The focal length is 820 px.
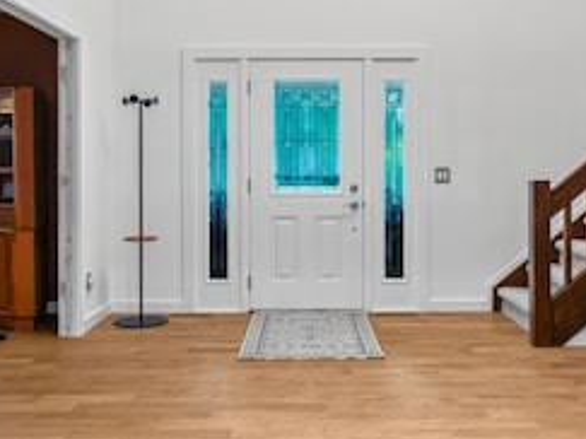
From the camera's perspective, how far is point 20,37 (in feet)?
20.9

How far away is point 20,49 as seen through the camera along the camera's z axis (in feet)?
21.0

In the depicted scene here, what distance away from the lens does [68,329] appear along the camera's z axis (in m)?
5.62

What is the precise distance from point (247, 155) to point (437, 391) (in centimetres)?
295

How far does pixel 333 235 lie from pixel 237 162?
0.96 metres

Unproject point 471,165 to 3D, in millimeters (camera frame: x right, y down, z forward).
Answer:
(1417, -432, 6391)

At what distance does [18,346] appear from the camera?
5.36m

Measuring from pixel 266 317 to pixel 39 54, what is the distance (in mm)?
2680

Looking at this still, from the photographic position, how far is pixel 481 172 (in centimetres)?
639

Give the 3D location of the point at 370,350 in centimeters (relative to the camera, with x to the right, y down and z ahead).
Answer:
(48, 81, 506)

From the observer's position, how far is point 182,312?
21.4 feet

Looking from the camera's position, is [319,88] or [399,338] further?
[319,88]

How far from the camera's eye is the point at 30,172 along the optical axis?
587cm

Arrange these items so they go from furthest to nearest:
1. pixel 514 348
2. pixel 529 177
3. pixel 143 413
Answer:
pixel 529 177 → pixel 514 348 → pixel 143 413

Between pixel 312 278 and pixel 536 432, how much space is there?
3.25 m

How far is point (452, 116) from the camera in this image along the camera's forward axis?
6.38 m

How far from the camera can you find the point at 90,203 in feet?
19.3

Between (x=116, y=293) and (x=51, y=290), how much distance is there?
1.64 ft

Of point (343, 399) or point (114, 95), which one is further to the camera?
point (114, 95)

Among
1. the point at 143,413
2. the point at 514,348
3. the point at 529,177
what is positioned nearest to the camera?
the point at 143,413

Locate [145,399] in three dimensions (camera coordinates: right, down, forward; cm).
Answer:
(-72, 88, 406)

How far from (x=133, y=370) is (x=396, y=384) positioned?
1.49 meters

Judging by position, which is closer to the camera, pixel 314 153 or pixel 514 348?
pixel 514 348
